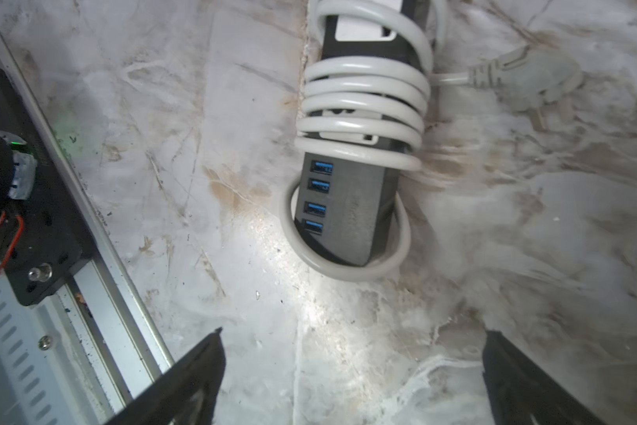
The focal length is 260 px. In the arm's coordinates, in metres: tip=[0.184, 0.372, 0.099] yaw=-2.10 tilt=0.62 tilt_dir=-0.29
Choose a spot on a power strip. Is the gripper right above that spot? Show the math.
Power strip: at (345, 195)
Spot straight below the gripper: (377, 295)
Gap right in the image ≈ -0.011 m
Gap up in the image ≈ 0.057 m
Image right, in the arm's axes = (cos(yaw), sin(yaw)) = (cos(-2.10), sin(-2.10)) = (-0.505, -0.863)
Image up, in the arm's axes = (-sin(yaw), cos(yaw)) = (0.863, -0.505)
Move = gap right × image right + gap up × image up = -0.011 × (-0.505, -0.863) + 0.057 × (0.863, -0.505) = (0.055, -0.019) m
Goal = tip + move = (0.184, 0.372) + (0.055, -0.019) = (0.239, 0.353) m
Length of the move = √(0.055² + (-0.019)²) = 0.058 m
Lined up (within 0.02 m)? 0.058 ≥ 0.02, so no
